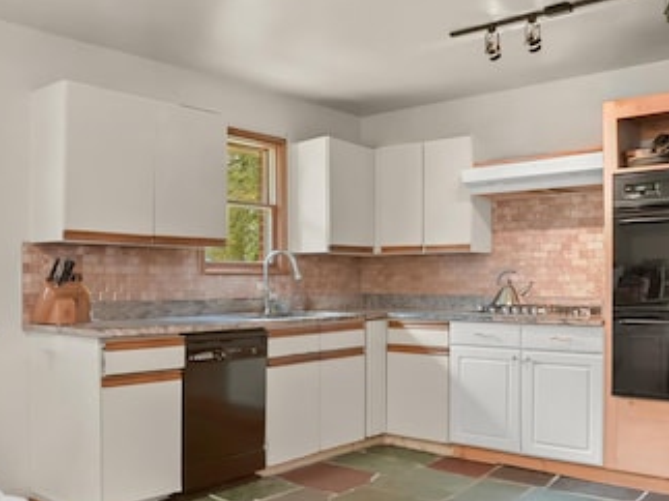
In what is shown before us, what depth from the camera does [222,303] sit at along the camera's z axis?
4.70 meters

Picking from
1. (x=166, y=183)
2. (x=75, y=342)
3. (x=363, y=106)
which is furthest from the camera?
(x=363, y=106)

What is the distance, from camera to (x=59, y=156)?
3434mm

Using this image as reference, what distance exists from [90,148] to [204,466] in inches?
68.8

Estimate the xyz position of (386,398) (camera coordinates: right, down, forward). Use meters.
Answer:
(0.34, 1.02, 4.98)

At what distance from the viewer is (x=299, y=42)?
4.02 m

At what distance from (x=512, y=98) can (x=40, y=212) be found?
3.29 metres

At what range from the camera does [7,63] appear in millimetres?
3516

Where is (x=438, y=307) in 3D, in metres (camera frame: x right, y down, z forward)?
(0.75, 0.43, 5.50)

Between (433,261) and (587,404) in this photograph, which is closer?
(587,404)

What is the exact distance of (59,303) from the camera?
3491mm

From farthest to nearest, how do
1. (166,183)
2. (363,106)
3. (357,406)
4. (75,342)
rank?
1. (363,106)
2. (357,406)
3. (166,183)
4. (75,342)

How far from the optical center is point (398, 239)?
5.36 m

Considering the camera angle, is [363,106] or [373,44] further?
[363,106]

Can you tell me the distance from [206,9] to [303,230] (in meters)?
2.02

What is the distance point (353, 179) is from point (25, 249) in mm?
2506

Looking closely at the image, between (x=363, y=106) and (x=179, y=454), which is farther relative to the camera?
(x=363, y=106)

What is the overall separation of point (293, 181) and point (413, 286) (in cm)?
128

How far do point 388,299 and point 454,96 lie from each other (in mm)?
1609

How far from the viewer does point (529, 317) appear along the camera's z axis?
14.6ft

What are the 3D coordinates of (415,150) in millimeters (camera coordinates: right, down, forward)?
(557, -712, 5314)

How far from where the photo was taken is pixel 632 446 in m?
4.13

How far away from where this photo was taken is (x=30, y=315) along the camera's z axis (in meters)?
3.53
